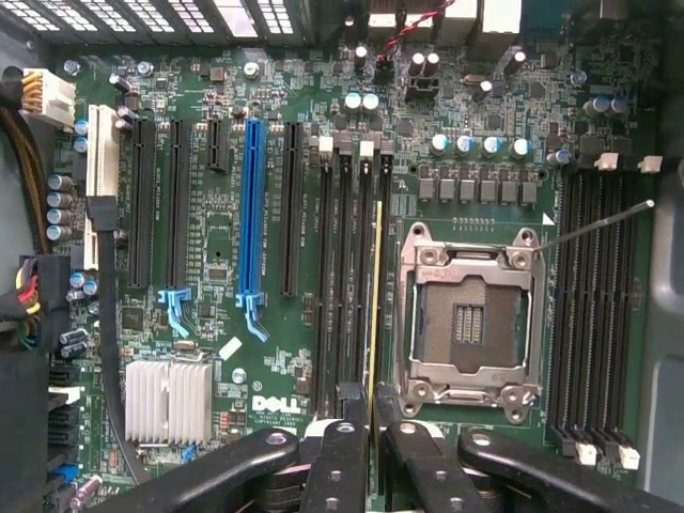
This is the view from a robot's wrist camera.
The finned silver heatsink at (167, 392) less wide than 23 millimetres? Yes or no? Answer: No
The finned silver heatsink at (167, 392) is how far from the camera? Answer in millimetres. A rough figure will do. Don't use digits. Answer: Two hundred twenty-five millimetres
